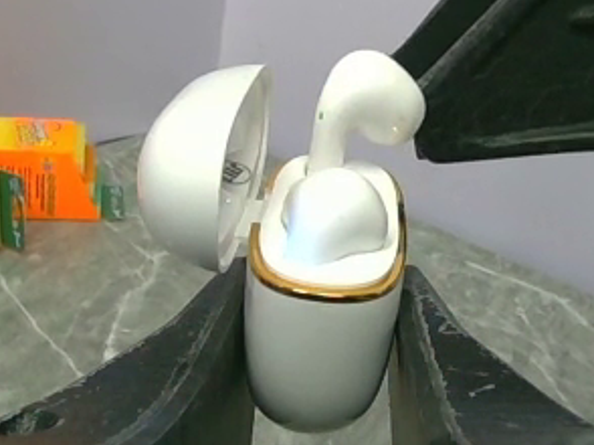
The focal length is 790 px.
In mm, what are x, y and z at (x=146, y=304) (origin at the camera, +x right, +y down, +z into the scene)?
(-115, 63, 629)

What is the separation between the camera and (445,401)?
0.275ft

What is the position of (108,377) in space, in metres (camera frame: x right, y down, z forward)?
(-0.021, 0.018, 0.094)

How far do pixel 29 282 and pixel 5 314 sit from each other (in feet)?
0.145

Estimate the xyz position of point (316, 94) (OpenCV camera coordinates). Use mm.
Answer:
(23, -148, 906)

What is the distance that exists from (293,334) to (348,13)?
2.557ft

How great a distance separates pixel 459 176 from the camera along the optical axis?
826 millimetres

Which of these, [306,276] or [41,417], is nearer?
[41,417]

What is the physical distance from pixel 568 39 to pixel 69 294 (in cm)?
54.6

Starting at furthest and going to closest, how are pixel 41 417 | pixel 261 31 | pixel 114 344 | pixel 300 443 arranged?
pixel 261 31
pixel 114 344
pixel 300 443
pixel 41 417

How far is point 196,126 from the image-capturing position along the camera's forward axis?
11.8 cm

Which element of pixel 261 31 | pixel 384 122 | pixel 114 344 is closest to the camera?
pixel 384 122

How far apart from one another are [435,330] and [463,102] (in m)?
0.051

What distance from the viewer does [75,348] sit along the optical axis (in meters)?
0.569

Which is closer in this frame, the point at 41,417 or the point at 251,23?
the point at 41,417

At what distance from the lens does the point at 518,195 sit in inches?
31.14

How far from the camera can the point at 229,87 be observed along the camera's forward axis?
5.03 inches

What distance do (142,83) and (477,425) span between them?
0.870 metres

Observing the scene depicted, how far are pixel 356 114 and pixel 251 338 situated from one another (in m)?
0.042

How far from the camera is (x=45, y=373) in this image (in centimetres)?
54.5

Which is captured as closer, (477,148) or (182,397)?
(182,397)

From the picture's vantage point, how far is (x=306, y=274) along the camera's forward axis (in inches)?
4.15

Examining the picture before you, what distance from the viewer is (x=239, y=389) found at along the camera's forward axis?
118 mm
